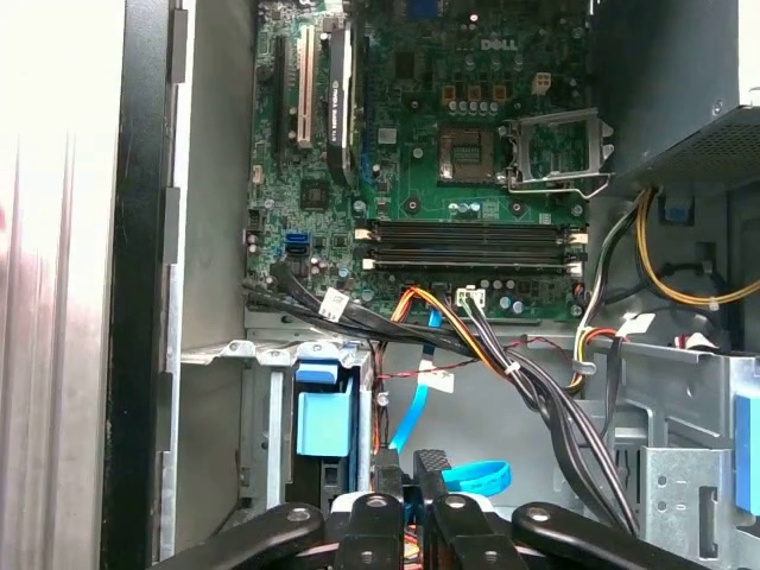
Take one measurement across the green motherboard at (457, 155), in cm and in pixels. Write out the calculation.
True size ≈ 23.9 cm
Edges: (252, 146), (588, 162)
Size in pixels = sqrt((588 - 252)^2 + (162 - 146)^2) = 336 px
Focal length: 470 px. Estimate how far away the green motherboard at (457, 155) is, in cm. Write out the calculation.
Depth = focal length * true size / size in pixels = 470 * 23.9 / 336 = 33.4 cm
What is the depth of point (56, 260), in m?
0.369
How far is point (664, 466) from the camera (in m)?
0.188
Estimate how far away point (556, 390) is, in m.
0.273
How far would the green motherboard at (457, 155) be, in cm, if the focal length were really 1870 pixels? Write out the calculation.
Depth = focal length * true size / size in pixels = 1870 * 23.9 / 336 = 133.0 cm
